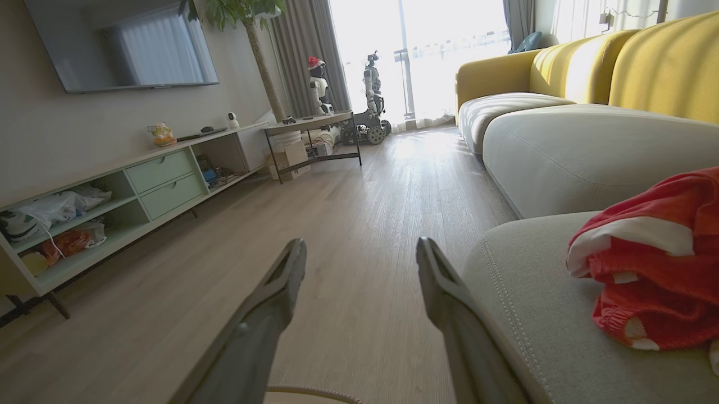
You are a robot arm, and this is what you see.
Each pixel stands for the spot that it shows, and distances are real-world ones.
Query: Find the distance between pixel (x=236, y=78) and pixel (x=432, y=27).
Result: ~2266 millimetres
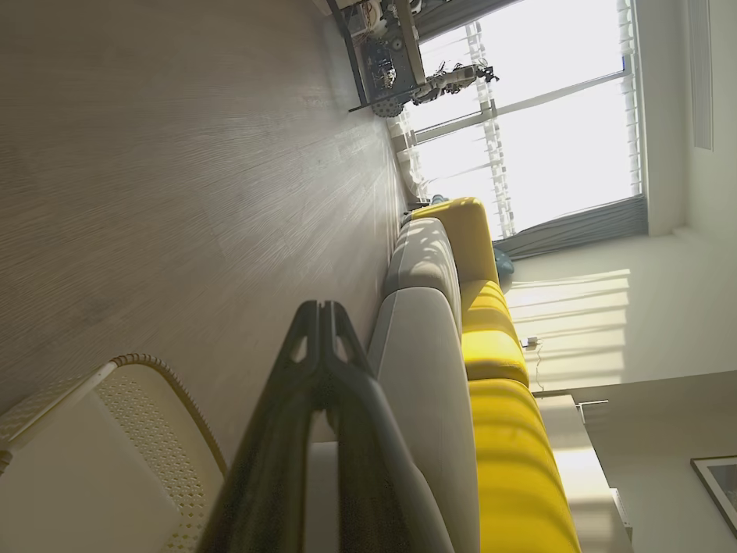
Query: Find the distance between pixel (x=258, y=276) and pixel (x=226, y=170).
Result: ~258 millimetres
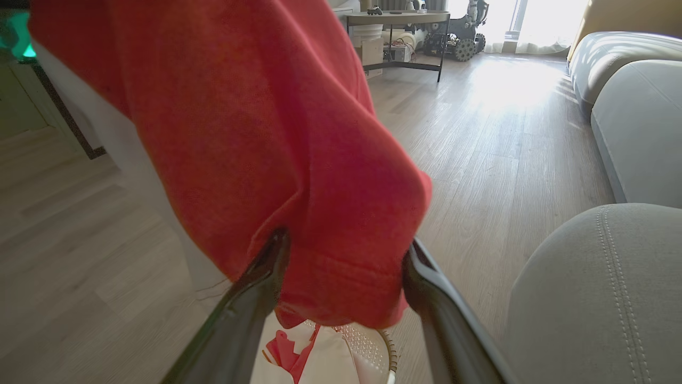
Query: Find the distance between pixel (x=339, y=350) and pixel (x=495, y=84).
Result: ~2134 millimetres
